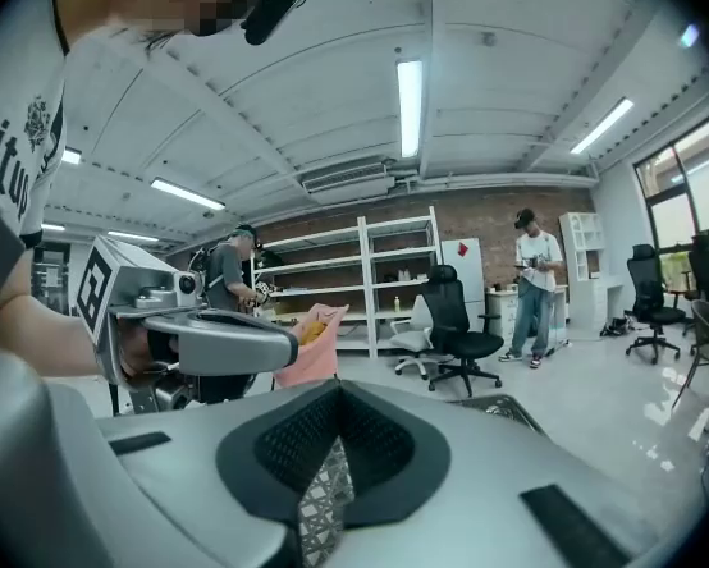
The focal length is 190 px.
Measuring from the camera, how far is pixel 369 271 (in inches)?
92.64

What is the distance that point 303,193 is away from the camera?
2865 millimetres

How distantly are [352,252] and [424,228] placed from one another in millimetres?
1109

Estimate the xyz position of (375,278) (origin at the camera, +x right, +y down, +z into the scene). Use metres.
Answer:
(0.311, -0.084, 2.823)

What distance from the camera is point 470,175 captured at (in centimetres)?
225.4

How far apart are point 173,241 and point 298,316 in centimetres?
405.7

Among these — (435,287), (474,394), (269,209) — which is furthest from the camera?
(269,209)

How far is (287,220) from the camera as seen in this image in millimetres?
3185

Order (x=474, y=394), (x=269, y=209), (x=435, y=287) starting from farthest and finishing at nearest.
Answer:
(x=269, y=209)
(x=435, y=287)
(x=474, y=394)

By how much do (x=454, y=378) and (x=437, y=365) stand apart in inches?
13.02

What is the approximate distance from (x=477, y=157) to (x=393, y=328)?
2.688 metres

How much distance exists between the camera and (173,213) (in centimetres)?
247.6

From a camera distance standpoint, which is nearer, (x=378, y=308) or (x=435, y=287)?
(x=435, y=287)

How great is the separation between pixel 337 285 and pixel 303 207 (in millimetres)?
1404

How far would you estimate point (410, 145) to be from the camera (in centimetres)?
162.0

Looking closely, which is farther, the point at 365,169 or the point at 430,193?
the point at 430,193

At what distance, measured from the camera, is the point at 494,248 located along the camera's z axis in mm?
2517

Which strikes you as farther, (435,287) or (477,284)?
(477,284)

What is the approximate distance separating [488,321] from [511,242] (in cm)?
178.2

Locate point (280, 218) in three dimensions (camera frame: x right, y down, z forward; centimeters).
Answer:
(-126.7, -114.2, 309.8)

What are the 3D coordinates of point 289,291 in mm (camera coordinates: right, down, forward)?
(-924, 103, 2671)

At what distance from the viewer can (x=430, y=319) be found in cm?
199.8

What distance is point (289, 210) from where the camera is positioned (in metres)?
3.063
